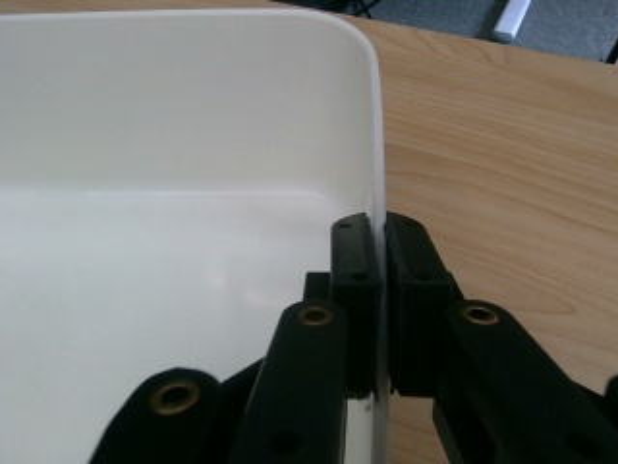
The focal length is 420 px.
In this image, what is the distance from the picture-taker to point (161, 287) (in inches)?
7.89

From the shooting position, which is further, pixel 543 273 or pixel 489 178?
pixel 489 178

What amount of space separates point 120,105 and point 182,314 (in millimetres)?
101

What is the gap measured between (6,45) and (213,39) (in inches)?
3.66

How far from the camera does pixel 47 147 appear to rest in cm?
22.3

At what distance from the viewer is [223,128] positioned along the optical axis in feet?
0.660

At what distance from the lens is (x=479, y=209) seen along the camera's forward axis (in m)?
0.208

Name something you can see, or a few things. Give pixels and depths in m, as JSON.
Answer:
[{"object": "white tub", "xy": [145, 145], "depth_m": 0.214}]

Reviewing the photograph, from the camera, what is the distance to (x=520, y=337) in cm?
6.3

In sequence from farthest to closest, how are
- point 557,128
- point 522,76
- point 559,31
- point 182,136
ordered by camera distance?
point 559,31, point 522,76, point 557,128, point 182,136

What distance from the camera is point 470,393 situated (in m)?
0.061

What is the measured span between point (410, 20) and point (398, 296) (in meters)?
1.555

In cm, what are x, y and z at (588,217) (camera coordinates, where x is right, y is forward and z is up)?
(13.7, 19.8, 0.7)

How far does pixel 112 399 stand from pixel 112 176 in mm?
115

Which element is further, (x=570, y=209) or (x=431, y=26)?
(x=431, y=26)

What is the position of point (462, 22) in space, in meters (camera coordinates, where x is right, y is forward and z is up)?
(0.514, 1.368, 0.700)

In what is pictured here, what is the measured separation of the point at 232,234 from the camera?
8.33 inches

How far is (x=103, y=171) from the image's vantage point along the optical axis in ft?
0.749
